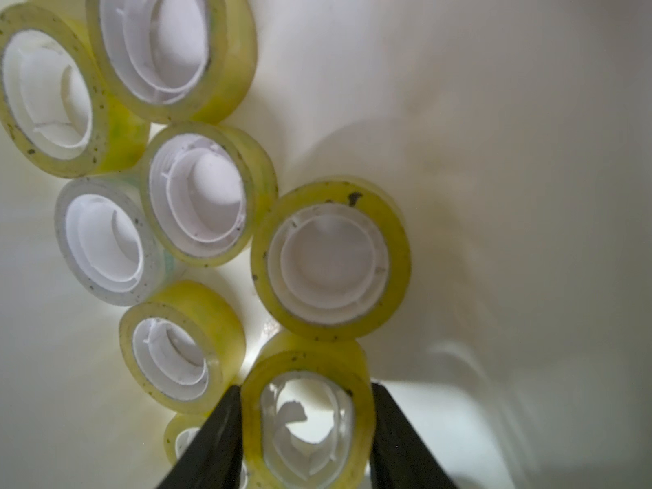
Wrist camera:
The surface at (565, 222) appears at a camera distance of 82 millimetres.
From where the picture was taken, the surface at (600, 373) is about 92 millimetres away.
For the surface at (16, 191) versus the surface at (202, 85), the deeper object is the surface at (16, 191).
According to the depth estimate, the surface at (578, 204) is 80 millimetres from the camera.
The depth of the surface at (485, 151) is 81 millimetres.
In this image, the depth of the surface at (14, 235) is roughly 93 millimetres.
